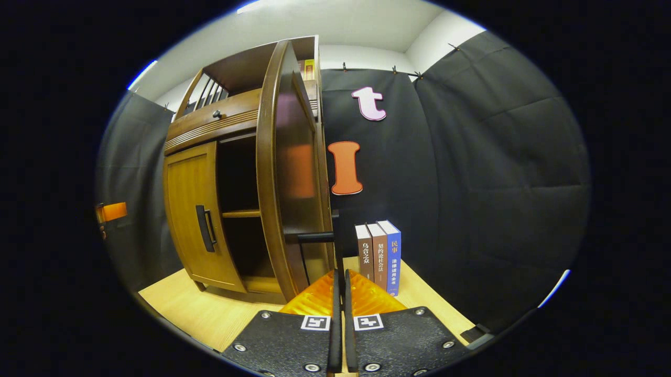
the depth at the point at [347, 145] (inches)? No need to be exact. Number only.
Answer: 36
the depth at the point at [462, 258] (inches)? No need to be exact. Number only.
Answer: 26
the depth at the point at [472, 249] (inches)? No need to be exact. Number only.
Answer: 24
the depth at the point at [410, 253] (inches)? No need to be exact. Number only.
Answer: 36
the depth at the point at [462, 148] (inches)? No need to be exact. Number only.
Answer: 27
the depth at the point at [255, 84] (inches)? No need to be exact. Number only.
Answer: 29
